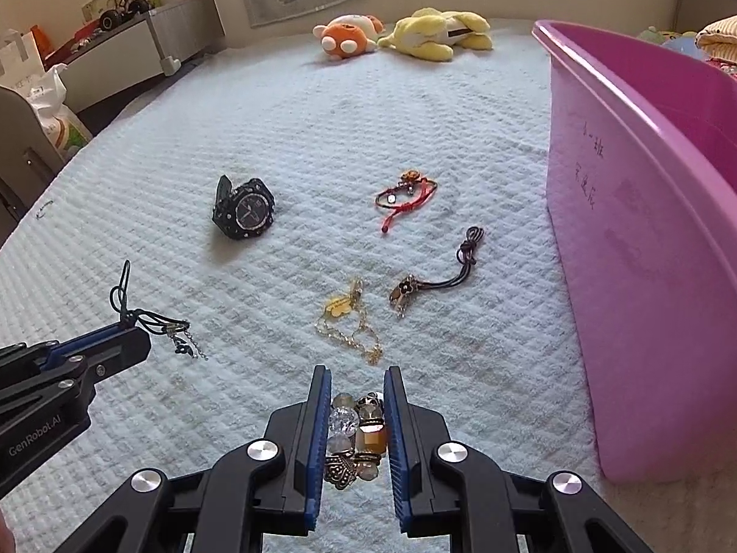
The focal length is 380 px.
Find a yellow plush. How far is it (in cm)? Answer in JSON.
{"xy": [425, 36], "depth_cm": 66.4}
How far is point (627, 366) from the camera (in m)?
0.16
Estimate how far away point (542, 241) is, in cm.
31.8
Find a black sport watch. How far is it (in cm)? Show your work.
Position in the image: (242, 212)
Edges: (240, 239), (245, 183)
Span in pixels = √((245 − 240)² + (239 − 183)²) = 56 px
Physical span ≈ 5.8 cm
Depth = focal length × physical span / span in pixels = 380 × 5.8 / 56 = 39.4 cm
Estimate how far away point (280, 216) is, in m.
0.40
